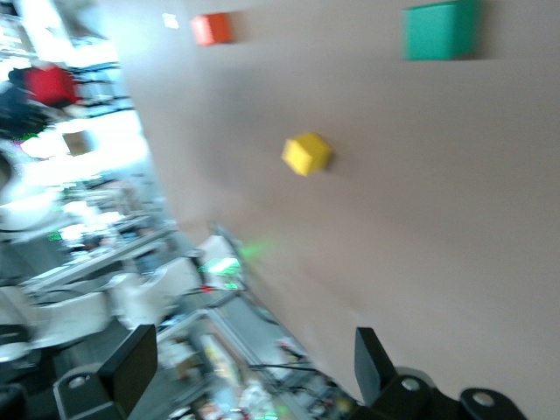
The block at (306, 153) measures 3.0 inches across.
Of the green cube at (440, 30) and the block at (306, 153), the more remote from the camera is the block.
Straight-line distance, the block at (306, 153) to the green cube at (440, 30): 10.8 inches.
